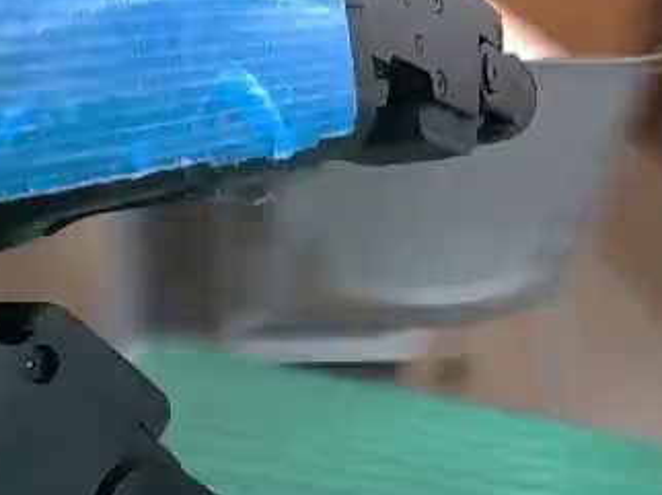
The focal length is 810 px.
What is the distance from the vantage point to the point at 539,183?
0.99 meters

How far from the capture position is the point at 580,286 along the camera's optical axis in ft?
6.73

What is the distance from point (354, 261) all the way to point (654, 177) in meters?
2.18

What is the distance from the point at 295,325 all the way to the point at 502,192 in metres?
0.34

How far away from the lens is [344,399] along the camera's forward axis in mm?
489

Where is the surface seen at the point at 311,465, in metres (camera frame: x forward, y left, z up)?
(0.432, 0.010, -0.118)

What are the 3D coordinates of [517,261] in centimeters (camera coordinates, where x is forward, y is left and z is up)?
(105.6, -24.6, -1.9)

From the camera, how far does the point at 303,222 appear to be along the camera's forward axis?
978 millimetres

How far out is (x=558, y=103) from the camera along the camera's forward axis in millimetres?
931

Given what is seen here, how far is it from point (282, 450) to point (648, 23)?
298.9 centimetres

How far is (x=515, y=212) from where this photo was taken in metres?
1.01

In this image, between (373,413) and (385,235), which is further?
(385,235)

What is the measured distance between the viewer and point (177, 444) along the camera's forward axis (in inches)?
17.27

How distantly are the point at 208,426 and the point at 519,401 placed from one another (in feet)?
4.15

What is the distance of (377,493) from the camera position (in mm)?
417

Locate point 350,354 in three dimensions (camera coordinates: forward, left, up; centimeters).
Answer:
(125.3, -3.1, -16.7)

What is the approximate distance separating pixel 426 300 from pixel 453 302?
3.8cm

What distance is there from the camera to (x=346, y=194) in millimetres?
958

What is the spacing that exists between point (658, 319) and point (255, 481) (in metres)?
1.73
